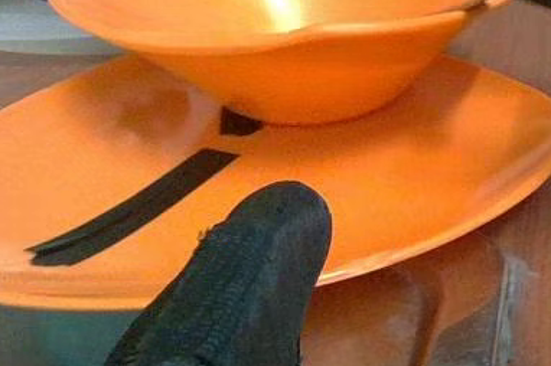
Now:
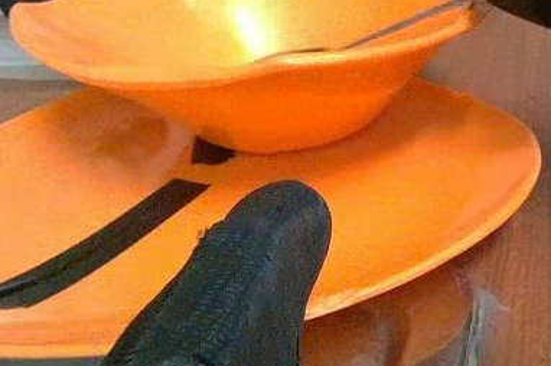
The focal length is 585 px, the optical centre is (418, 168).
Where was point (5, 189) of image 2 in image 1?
[40, 155]
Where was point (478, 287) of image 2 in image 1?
[508, 253]
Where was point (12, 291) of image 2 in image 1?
[53, 251]
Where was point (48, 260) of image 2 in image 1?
[85, 222]
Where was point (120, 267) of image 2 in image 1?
[156, 230]
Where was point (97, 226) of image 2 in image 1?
[131, 192]
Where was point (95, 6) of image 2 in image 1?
out of view
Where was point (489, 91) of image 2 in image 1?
[512, 68]
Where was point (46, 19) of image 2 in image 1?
out of view
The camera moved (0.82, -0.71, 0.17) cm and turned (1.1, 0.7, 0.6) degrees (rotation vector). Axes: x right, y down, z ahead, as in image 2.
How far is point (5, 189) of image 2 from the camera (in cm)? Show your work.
Same point in image 1: (40, 155)
Lens distortion: small
Without the rotation = (40, 155) rotated by (-1.1, -0.7, -0.6) degrees = (30, 170)
Disparity in x = 30 - 5 = 25 px
Pixels from centre = 30 - 418 = -388 px
Depth = (focal length * move right - pixels from centre * move ahead) / disparity = (585 * 0.82 - (-388) * 0.17) / 25 = (479.7 - (-65.96)) / 25 = 545.66 / 25 = 21.8 cm
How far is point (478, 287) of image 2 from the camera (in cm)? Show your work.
Same point in image 1: (508, 253)
Lens distortion: small
Without the rotation = (508, 253) rotated by (-1.1, -0.7, -0.6) degrees = (502, 263)
Disparity in x = 502 - 478 = 24 px
Pixels from centre = 502 - 418 = 84 px
Depth = (focal length * move right - pixels from centre * move ahead) / disparity = (585 * 0.82 - 84 * 0.17) / 24 = (479.7 - 14.28) / 24 = 465.42 / 24 = 19.4 cm
